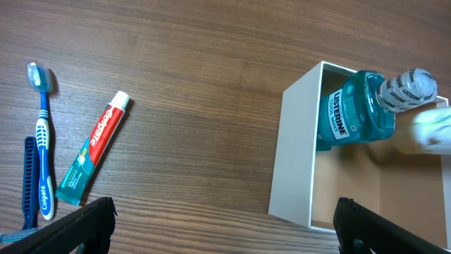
**Question:** From fingertips to the white printed label at (x=339, y=128), what's the distance? Report lengths in millimetres. No need to be exact.
**Answer:** Roughly 205 mm.

**Question:** From fingertips to the blue-and-white toothbrush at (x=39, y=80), what's the distance? Report lengths in millimetres. No need to be exact.
**Answer:** Roughly 302 mm.

**Question:** From fingertips to the dark blue comb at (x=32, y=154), what's the distance? Report lengths in millimetres. No need to be exact.
**Answer:** Roughly 280 mm.

